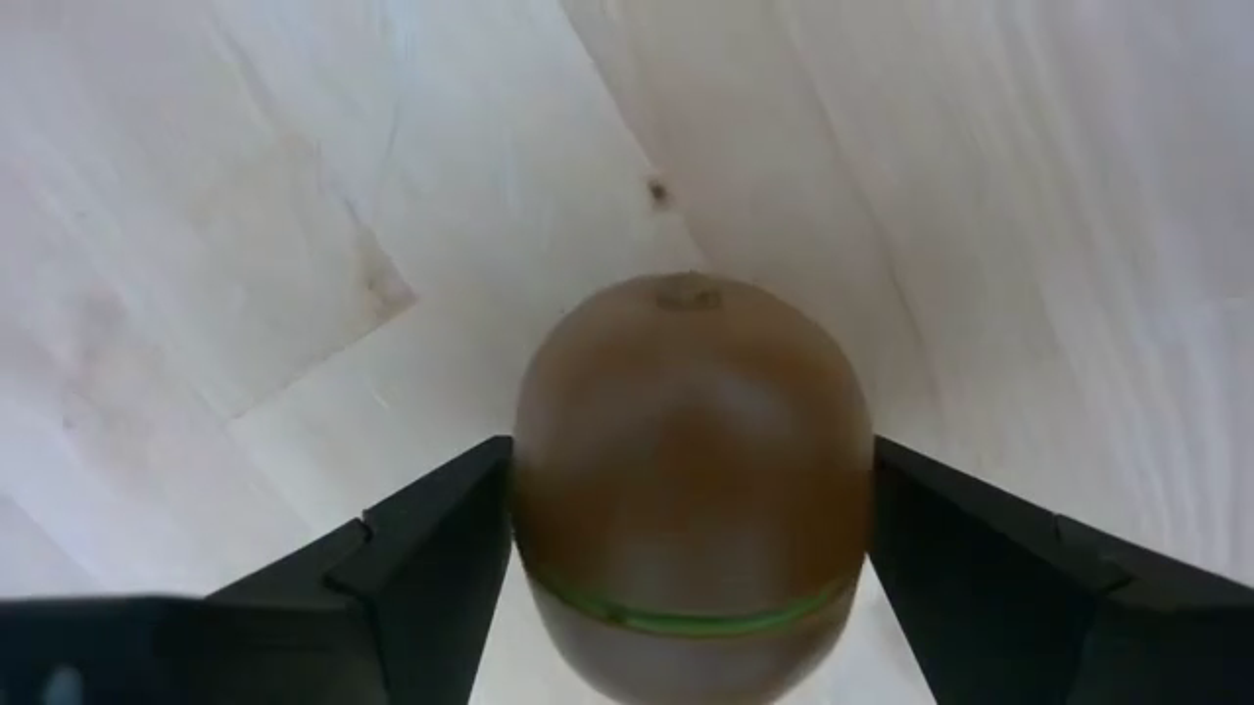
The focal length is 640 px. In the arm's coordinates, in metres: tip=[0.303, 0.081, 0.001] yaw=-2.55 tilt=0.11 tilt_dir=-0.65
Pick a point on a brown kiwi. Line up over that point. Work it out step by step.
Brown kiwi: at (688, 470)
Spot straight below the gripper: (690, 469)
Offset right in the image ≈ -0.001 m
Offset up in the image ≈ 0.011 m
Image right, in the arm's axes = (cos(yaw), sin(yaw)) = (cos(-2.55), sin(-2.55)) = (-0.830, -0.558)
Image up, in the arm's axes = (-sin(yaw), cos(yaw)) = (0.558, -0.830)
Move = offset right × image right + offset up × image up = -0.001 × (-0.830, -0.558) + 0.011 × (0.558, -0.830) = (0.007, -0.009) m
Goal = tip + move = (0.303, 0.081) + (0.007, -0.009) = (0.310, 0.072) m
Distance to move = √(0.007² + (-0.009)²) = 0.011 m
Lined up before the move (within 0.02 m)? 0.011 < 0.02, so yes
